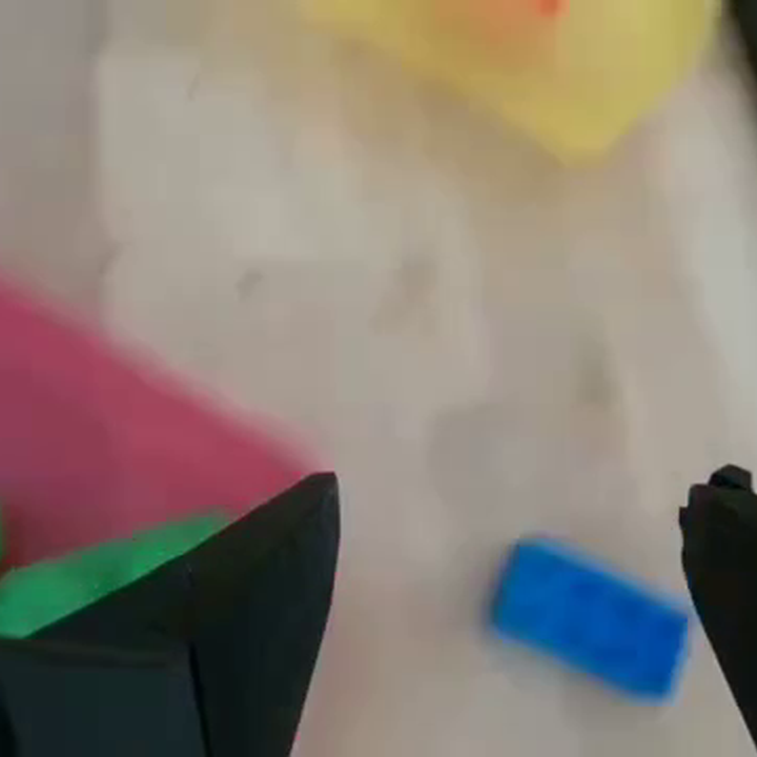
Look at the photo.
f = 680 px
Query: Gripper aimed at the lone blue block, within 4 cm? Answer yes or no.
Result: No.
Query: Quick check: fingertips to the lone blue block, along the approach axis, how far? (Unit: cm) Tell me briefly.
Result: 8.4 cm more.
